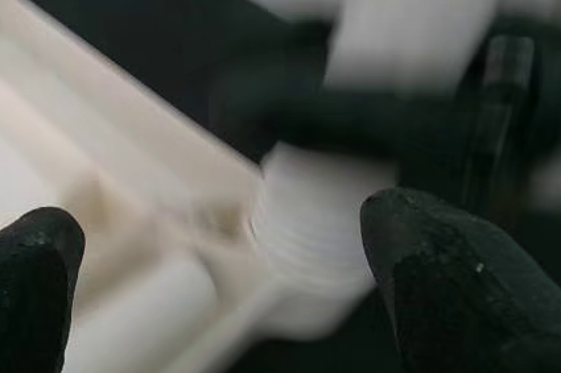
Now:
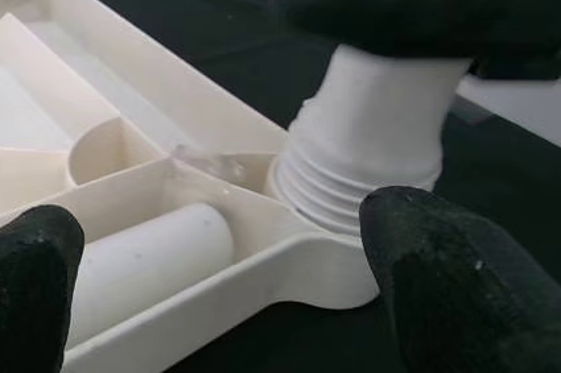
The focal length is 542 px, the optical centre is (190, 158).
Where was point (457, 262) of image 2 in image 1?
on the gripper
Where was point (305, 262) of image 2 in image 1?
[283, 306]
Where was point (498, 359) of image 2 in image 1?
on the gripper
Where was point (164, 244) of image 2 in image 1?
[155, 310]
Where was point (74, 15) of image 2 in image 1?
[26, 32]
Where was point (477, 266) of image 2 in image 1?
on the gripper
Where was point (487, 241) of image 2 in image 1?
on the gripper
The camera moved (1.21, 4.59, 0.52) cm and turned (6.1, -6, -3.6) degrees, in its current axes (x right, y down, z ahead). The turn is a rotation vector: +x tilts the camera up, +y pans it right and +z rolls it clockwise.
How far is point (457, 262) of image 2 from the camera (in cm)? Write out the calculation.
Match in image 1: it moves with the camera, so can't triangulate
Depth ≈ 7.1 cm
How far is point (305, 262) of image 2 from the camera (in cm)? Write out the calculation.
Match in image 1: (283, 306)
Lens distortion: small
With the camera's turn undone = (283, 306) rotated by (-6.1, 6, 3.6) degrees = (335, 382)
Disparity in y = 382 - 262 = 120 px
Pixels from centre = 382 - 158 = 224 px
Depth = (focal length · move down - pixels from centre · move ahead) / disparity = (542 · 4.59 - 224 · 0.52) / 120 = (2487.78 - 116.48) / 120 = 2371.3 / 120 = 19.8 cm
